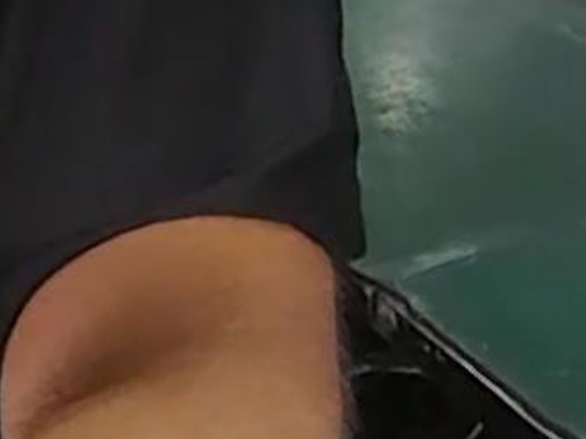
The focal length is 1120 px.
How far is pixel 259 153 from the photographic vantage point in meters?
0.30

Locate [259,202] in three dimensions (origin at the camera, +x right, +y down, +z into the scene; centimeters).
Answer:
(-0.8, -0.4, 30.2)

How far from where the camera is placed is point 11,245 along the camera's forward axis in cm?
28.7

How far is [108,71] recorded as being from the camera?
0.875ft

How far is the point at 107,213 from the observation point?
0.29 metres

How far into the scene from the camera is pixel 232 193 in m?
0.30

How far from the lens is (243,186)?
30.0 cm

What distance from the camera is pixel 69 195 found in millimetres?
281

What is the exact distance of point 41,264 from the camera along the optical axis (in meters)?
0.29

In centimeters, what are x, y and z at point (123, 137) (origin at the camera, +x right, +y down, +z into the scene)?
(-3.7, -1.8, 27.5)

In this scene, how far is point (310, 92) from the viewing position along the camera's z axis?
305 millimetres

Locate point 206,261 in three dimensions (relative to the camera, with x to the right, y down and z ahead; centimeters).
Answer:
(-1.9, 1.0, 26.8)
